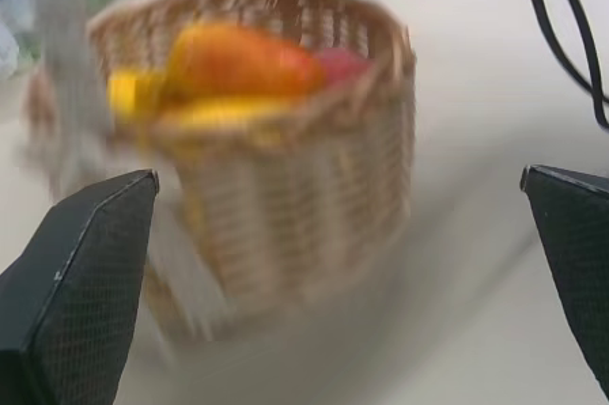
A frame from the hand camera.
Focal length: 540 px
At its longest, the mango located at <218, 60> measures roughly 8.6 centimetres.
